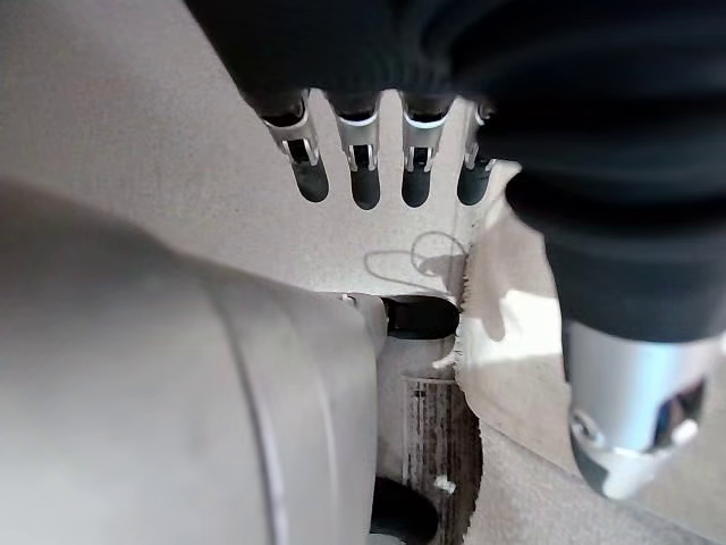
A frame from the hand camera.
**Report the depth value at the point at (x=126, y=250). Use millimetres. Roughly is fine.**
It's 100 millimeters away.

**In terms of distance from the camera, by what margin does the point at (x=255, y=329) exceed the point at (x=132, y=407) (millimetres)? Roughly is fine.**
About 49 millimeters.

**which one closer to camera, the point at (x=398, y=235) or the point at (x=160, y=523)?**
The point at (x=160, y=523) is in front.

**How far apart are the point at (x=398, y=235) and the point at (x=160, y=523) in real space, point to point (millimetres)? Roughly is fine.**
~530 millimeters

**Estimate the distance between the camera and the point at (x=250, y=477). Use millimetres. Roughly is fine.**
Roughly 110 millimeters.

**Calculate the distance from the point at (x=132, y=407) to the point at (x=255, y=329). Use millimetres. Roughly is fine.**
My estimate is 52 millimeters.

